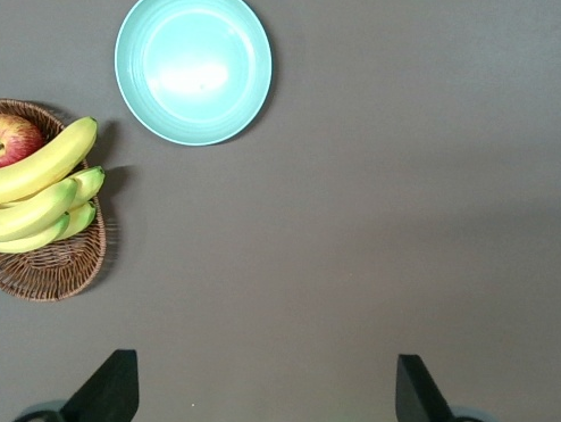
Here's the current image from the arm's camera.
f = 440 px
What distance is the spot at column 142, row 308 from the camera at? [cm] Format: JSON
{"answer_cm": 65.8}
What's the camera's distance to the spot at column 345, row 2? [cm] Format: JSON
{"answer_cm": 54.7}
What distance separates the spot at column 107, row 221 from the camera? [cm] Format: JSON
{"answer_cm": 63.1}
